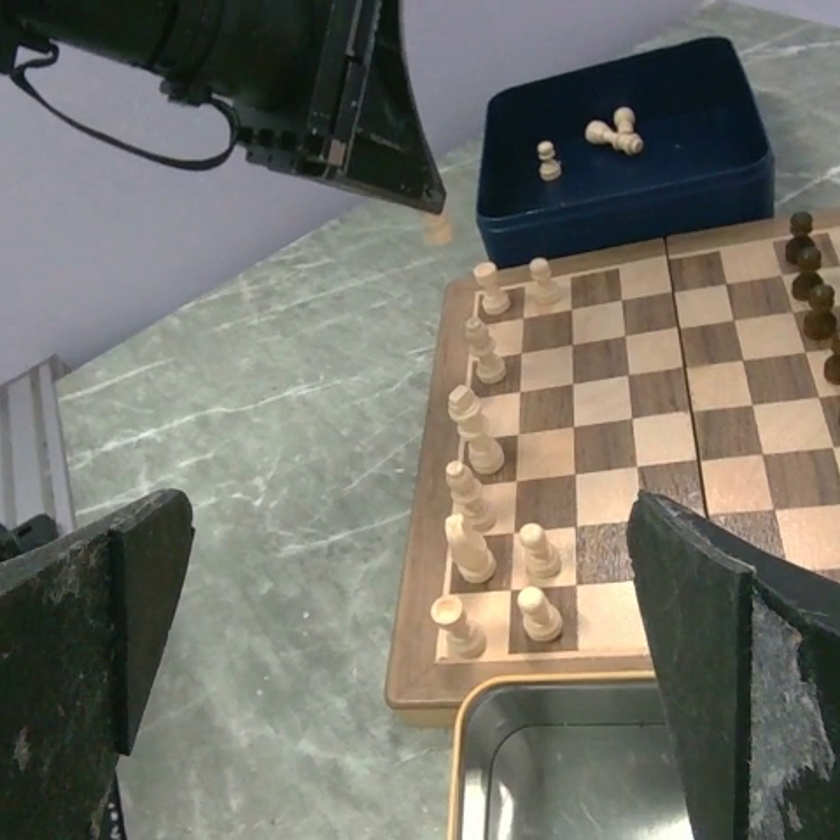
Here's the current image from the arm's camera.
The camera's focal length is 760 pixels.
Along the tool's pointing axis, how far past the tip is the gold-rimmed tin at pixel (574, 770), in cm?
0.7 cm
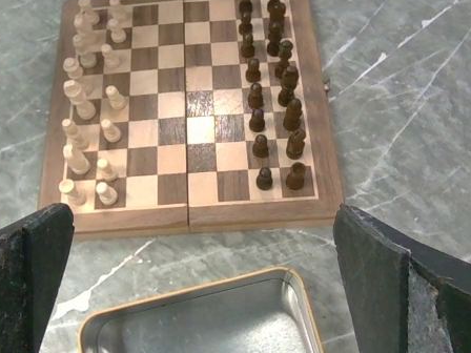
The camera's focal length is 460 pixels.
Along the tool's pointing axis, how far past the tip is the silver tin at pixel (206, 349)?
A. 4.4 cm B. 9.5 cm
A. 4.4 cm
